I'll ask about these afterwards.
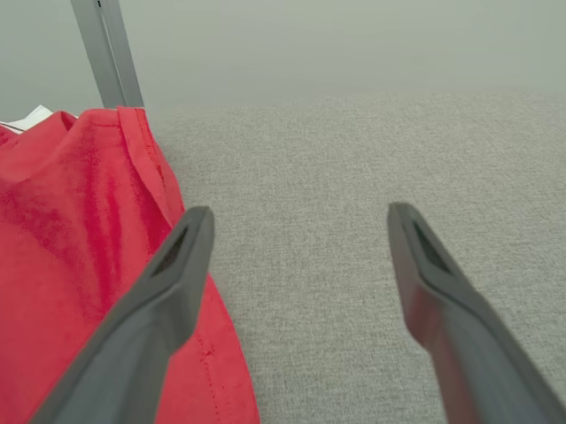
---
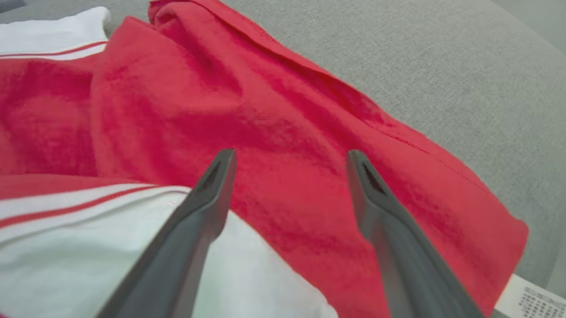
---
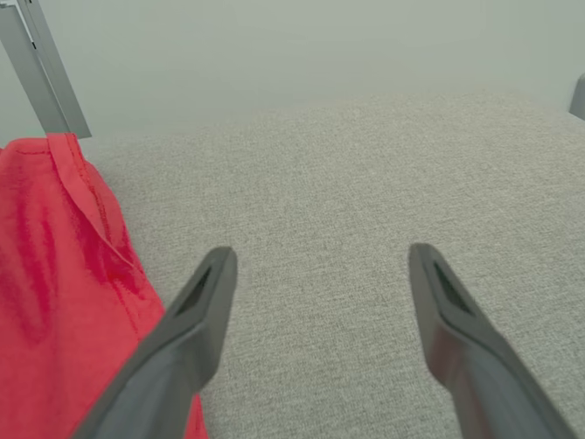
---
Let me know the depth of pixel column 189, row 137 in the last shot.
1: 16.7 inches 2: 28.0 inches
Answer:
1
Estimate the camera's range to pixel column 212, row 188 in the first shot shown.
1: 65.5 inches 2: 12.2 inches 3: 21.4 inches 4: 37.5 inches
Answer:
2
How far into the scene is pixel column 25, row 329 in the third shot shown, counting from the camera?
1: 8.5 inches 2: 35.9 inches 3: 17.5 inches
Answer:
1
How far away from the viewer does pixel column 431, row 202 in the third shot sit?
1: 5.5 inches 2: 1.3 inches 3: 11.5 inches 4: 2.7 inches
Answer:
3
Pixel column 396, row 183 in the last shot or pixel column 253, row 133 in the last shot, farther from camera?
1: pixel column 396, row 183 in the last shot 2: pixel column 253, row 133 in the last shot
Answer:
2
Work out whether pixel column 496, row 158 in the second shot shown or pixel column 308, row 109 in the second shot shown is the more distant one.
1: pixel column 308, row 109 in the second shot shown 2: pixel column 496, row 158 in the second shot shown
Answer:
2
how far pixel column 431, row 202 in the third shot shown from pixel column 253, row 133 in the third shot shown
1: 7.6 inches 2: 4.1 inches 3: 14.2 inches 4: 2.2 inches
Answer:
1
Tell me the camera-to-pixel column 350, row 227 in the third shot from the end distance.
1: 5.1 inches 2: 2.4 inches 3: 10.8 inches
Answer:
3
